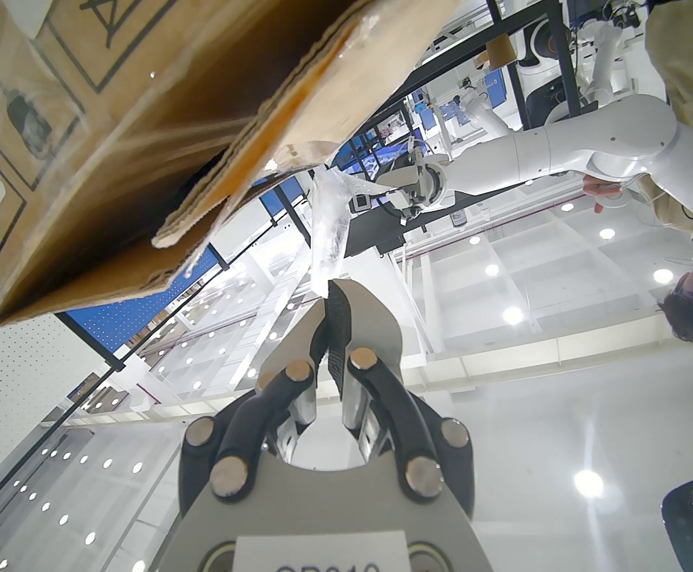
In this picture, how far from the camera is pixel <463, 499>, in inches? roughly 2.3 inches
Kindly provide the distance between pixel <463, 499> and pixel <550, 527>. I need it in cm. roughly 296.6 centimetres
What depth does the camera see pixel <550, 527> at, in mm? roughly 1821 millimetres
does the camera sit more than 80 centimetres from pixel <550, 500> yes
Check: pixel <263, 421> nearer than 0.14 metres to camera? yes
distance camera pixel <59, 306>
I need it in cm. roughly 9.8 centimetres
